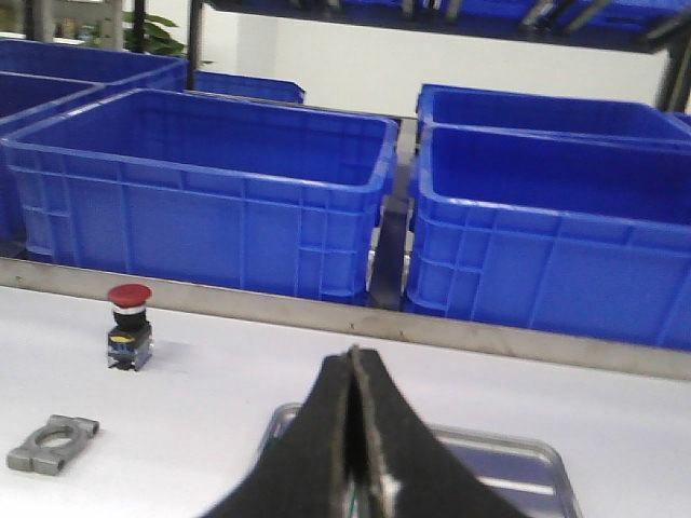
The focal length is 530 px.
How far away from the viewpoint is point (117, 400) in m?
0.463

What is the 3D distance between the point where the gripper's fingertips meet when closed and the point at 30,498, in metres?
0.347

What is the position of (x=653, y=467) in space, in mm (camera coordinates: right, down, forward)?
(260, 184, 447)

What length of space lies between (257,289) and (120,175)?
0.636 ft

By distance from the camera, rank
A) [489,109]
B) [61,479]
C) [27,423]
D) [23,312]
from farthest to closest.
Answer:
1. [489,109]
2. [23,312]
3. [27,423]
4. [61,479]

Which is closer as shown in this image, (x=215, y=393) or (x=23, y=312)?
(x=215, y=393)

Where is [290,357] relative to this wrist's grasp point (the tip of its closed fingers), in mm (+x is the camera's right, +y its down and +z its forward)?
(-56, 83, 436)

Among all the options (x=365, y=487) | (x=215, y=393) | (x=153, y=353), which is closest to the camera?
(x=365, y=487)

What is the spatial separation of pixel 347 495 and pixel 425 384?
47.4cm

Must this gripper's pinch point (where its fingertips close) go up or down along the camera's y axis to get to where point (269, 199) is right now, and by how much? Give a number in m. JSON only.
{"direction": "up", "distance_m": 0.083}

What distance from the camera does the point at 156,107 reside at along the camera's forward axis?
0.852 metres

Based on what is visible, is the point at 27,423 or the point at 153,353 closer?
the point at 27,423

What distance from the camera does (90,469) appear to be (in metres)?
0.386

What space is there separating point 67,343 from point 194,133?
42.8cm

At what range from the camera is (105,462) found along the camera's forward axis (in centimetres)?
39.4

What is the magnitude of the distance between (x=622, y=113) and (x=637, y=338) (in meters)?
0.643

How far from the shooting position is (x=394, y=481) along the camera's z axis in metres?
0.068

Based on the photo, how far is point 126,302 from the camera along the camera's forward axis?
48.2cm

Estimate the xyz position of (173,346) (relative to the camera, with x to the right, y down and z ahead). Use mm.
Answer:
(-175, 104, 552)

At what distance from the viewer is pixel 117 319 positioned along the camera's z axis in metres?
0.492

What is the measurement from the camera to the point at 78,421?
0.416 meters

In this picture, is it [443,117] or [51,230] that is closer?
[51,230]

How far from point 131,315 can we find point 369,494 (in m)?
0.463

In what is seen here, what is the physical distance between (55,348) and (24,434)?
5.12 inches

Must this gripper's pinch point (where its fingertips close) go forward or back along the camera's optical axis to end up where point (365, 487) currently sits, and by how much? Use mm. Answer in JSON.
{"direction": "back", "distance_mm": 29}

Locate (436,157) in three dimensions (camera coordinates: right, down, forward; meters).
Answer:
(0.146, -0.138, 0.821)

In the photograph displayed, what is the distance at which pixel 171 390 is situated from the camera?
483mm
